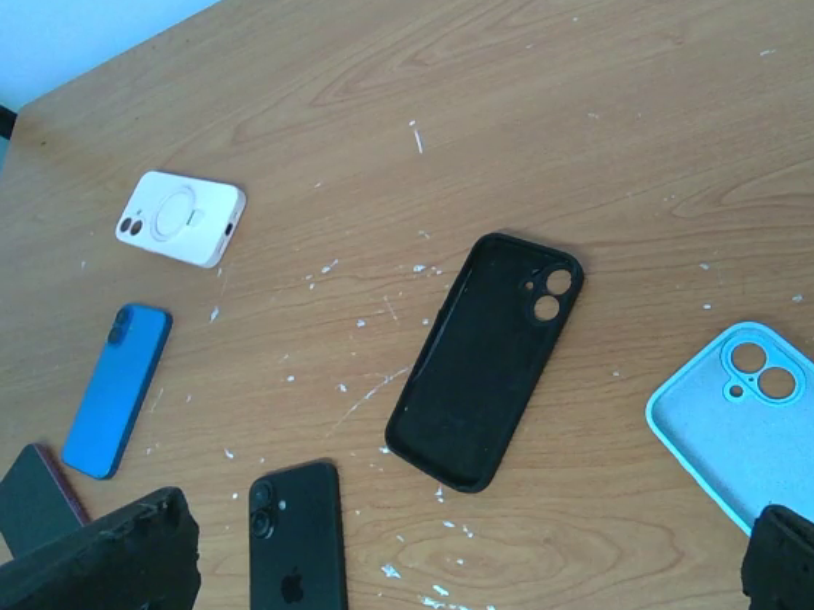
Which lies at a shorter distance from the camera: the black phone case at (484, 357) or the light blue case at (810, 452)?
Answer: The light blue case is in front.
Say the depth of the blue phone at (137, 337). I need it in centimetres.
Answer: Approximately 48.9 cm.
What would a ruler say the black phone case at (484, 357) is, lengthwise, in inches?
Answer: 6.0 in, roughly.
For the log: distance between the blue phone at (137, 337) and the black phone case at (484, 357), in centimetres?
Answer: Looks like 32.9 cm.
